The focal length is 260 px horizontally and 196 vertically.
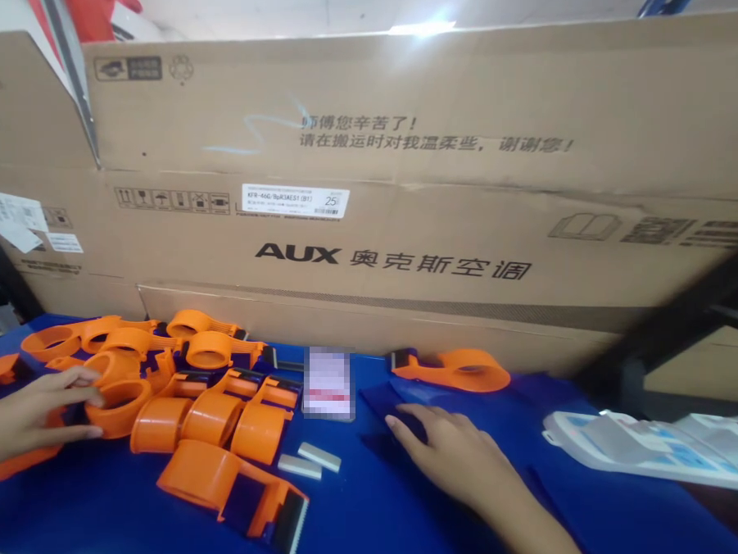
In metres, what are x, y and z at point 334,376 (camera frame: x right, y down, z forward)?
(-0.062, 0.243, 0.496)

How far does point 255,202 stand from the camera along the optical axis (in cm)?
33.9

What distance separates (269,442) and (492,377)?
378 millimetres

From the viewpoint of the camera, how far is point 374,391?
1.510 ft

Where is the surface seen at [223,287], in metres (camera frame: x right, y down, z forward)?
(-0.249, 0.026, 0.416)

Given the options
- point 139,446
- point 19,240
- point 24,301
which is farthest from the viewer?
point 24,301

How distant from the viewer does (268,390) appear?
37.8 cm

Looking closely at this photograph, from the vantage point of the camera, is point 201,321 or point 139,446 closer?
point 139,446

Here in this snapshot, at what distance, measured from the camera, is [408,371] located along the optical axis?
0.510 m

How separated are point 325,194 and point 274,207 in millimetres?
73

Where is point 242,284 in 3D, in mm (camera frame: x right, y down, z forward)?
(-212, 19, 420)

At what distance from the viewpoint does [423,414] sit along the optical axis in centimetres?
38.0

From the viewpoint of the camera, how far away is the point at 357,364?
0.509 m

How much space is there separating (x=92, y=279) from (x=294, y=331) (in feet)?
1.437

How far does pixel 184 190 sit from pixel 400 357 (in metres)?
0.524

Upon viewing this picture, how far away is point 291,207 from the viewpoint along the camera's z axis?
13.97 inches

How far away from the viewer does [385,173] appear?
35.8cm

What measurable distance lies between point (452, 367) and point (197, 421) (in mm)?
409

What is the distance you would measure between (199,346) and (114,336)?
0.539 ft

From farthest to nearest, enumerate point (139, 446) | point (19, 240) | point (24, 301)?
point (24, 301) → point (19, 240) → point (139, 446)

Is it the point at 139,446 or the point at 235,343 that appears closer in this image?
the point at 139,446

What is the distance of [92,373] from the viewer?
249 millimetres

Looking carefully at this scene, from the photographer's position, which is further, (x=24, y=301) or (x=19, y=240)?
(x=24, y=301)
